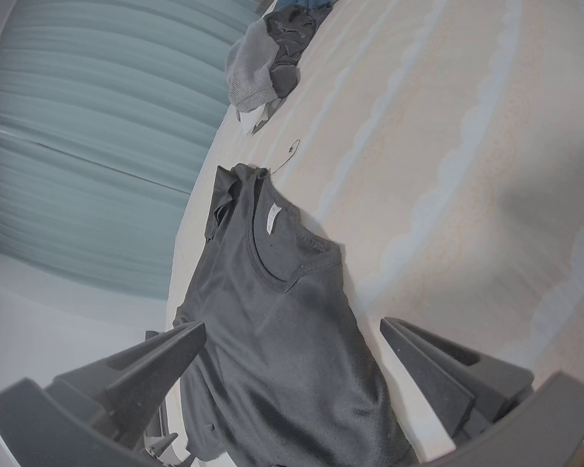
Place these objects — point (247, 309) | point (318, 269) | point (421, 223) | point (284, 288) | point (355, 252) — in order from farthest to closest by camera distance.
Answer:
1. point (247, 309)
2. point (284, 288)
3. point (318, 269)
4. point (355, 252)
5. point (421, 223)

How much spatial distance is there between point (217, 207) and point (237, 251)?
0.387ft

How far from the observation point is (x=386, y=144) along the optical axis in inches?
4.38

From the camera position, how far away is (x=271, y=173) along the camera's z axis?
235 mm

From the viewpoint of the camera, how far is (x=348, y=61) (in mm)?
162

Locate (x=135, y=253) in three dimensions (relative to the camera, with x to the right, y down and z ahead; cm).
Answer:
(-164.8, 21.7, 166.6)

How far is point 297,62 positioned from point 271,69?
0.258ft

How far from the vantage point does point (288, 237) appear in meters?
0.175

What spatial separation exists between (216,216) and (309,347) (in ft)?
0.878

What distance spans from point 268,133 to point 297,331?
0.277 meters

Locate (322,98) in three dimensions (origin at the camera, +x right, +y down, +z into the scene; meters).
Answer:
(0.035, -0.150, 0.184)

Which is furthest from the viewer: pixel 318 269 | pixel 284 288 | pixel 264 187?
pixel 264 187

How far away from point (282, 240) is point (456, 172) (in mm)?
144

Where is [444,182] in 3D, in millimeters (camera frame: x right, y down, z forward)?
(77, -25, 79)

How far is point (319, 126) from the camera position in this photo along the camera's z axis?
176 mm

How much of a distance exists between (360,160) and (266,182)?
13.5cm

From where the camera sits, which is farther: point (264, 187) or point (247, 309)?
point (264, 187)

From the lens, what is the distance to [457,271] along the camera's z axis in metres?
0.068

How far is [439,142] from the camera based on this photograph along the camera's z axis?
83 millimetres

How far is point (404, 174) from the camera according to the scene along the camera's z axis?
98mm

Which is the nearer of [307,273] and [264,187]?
[307,273]

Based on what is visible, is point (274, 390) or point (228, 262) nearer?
point (274, 390)

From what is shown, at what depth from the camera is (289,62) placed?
0.278 m
